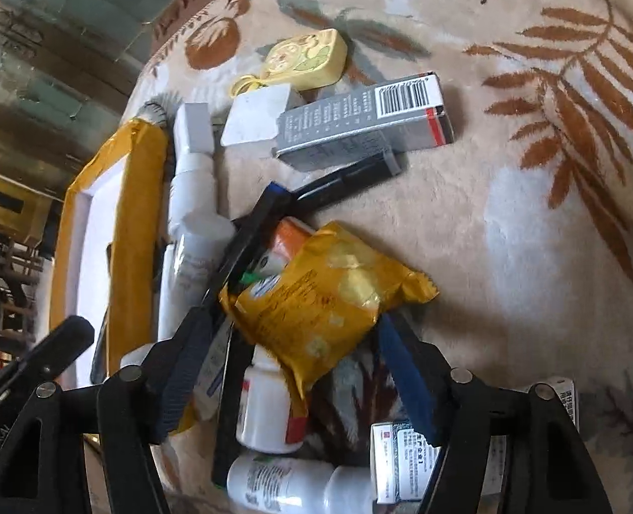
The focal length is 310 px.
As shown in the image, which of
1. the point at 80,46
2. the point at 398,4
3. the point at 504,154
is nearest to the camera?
the point at 504,154

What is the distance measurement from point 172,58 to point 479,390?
0.48 meters

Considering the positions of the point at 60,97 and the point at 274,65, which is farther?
the point at 60,97

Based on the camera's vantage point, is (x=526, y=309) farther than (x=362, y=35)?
No

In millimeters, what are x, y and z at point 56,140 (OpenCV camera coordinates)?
(-1577, -694, 1296)

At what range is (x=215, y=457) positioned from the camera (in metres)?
0.15

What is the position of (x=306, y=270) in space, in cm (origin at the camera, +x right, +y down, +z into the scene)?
(-0.4, 0.6, 13.5)

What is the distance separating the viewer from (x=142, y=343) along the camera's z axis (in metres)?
0.22

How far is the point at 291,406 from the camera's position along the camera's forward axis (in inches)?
5.16

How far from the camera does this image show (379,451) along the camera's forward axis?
0.10 m

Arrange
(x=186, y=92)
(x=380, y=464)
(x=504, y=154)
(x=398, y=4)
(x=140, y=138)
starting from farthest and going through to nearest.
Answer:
(x=186, y=92)
(x=140, y=138)
(x=398, y=4)
(x=504, y=154)
(x=380, y=464)

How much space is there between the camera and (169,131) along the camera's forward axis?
0.944 feet

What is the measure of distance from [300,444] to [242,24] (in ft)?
1.14

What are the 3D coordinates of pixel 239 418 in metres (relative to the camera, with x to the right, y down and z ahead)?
(-0.037, 0.080, 0.136)

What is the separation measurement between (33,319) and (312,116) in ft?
12.47

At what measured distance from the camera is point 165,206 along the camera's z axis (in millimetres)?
261

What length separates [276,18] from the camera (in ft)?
0.72

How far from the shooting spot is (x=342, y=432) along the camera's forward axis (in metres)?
0.14

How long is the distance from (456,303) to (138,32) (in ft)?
4.25

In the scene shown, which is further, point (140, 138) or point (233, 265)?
point (140, 138)

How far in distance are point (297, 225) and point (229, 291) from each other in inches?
1.95

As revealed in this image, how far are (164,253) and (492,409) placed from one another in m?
0.26

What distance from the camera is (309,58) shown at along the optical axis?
181 mm
